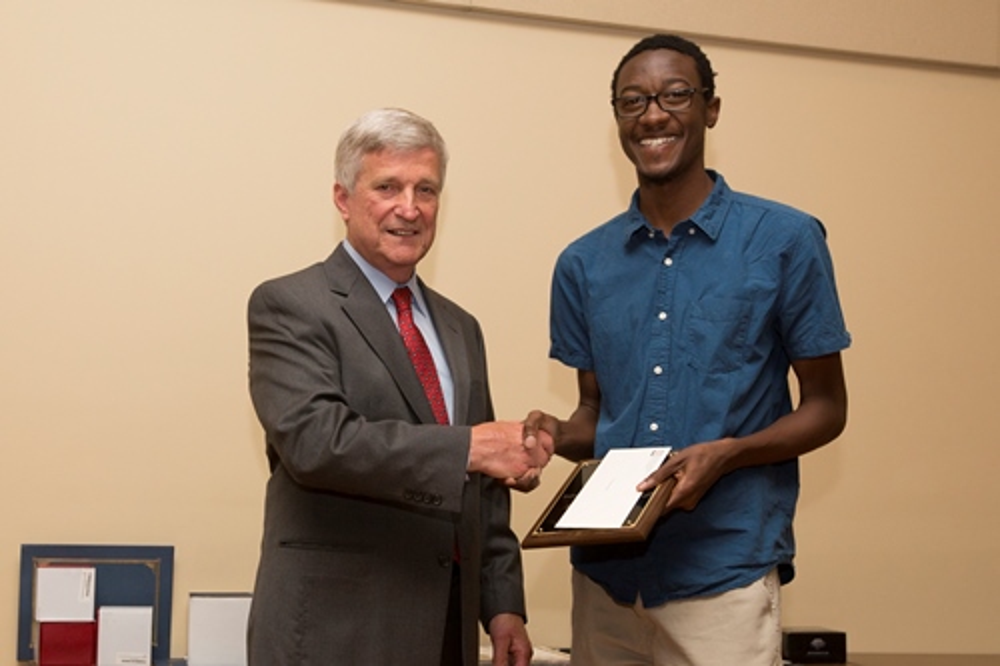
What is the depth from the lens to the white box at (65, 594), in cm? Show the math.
Edges: (35, 594), (95, 594)
Physical span across the view: about 15.3 cm
Apparent span = 95 - 35 = 60 px
Focal length: about 1350 px
Distance from the camera = focal length * physical span / apparent span = 1350 * 15.3 / 60 = 344.2 cm
